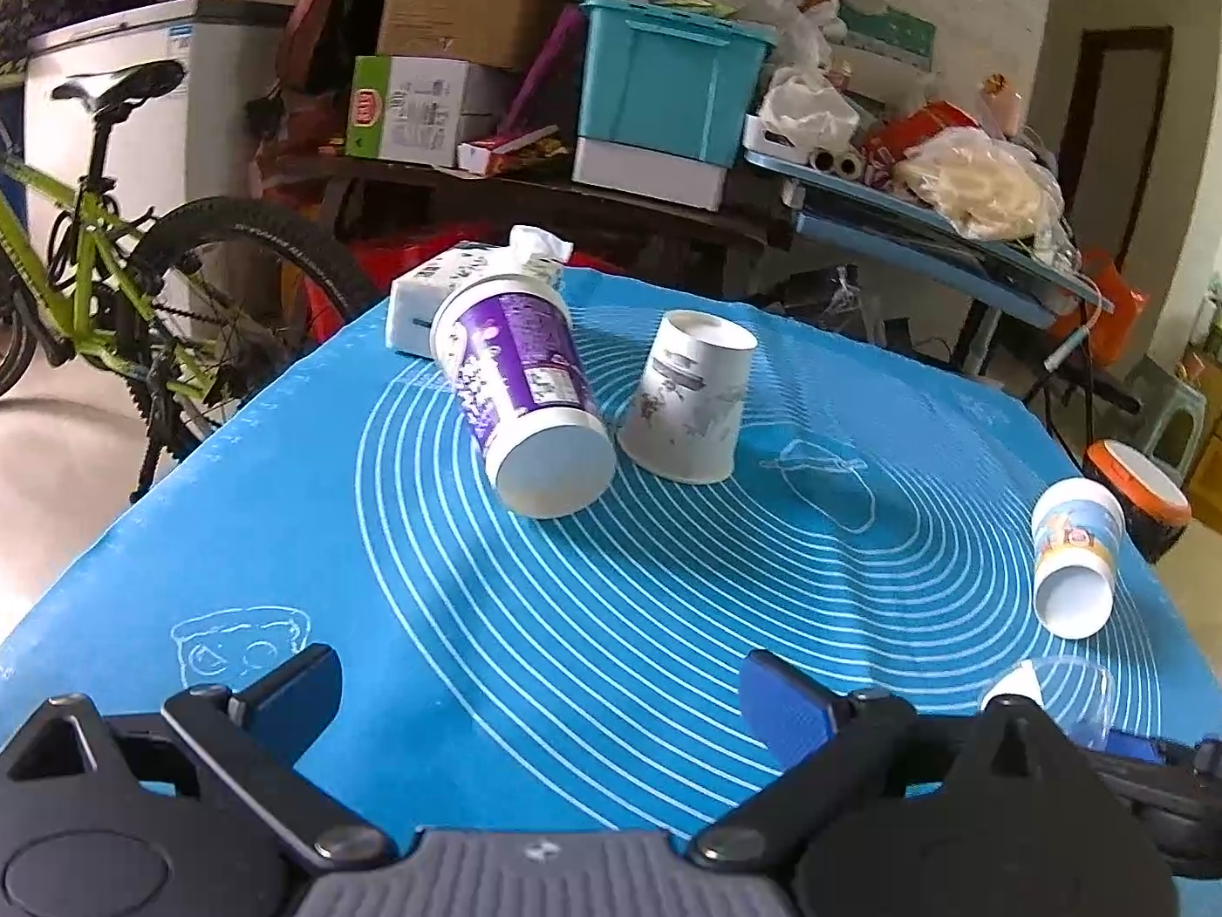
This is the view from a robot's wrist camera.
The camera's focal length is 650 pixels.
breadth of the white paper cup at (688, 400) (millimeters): 55
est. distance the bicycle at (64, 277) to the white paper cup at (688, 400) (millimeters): 927
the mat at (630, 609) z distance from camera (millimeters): 253
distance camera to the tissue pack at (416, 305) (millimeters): 388
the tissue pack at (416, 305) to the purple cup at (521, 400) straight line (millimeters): 159
